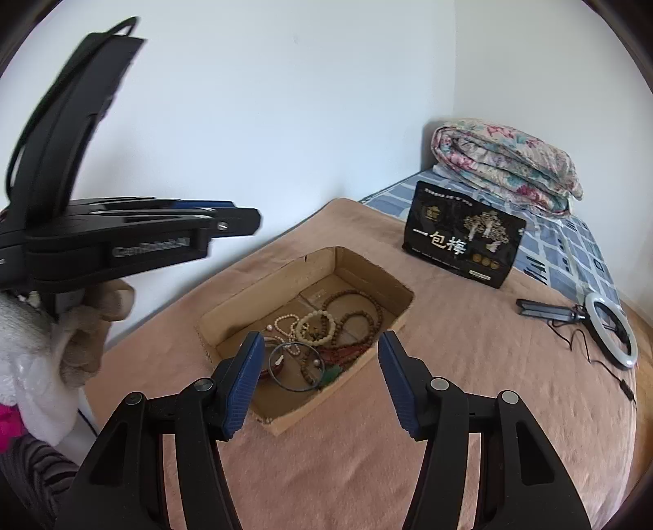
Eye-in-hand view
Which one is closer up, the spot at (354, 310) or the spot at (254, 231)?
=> the spot at (254, 231)
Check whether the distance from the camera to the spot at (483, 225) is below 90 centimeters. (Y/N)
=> Y
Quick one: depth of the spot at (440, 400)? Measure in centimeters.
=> approx. 6.8 centimeters
